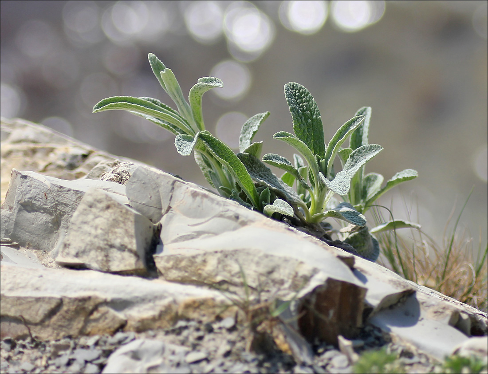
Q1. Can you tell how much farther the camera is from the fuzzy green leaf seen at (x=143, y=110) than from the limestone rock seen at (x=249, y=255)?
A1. 3.1 in.

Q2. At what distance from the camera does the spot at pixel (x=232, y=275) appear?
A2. 10.4 in.

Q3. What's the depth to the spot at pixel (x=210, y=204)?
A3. 11.5 in.

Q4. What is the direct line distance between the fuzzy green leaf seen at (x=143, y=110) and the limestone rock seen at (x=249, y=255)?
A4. 5.1 in.

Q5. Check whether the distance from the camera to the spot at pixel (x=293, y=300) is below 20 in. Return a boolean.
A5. True

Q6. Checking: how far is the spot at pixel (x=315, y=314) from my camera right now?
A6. 10.0 in.

